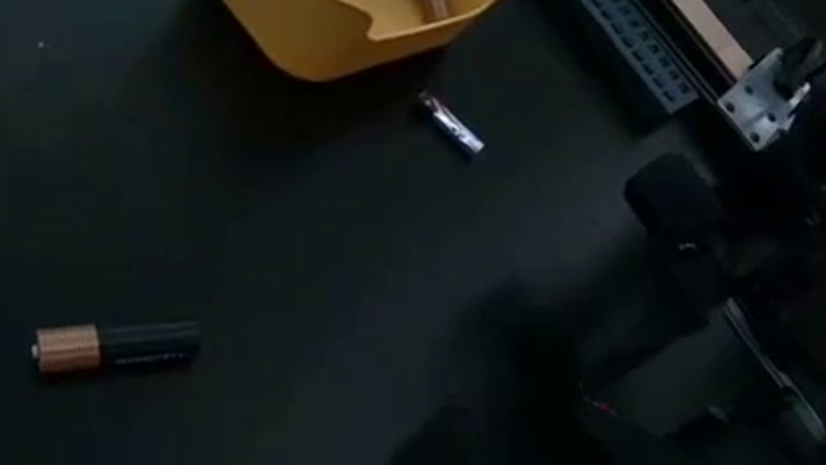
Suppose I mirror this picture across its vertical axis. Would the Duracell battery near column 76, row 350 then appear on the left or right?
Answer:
Right
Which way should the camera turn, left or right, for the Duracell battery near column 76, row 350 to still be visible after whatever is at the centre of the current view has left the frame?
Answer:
Left
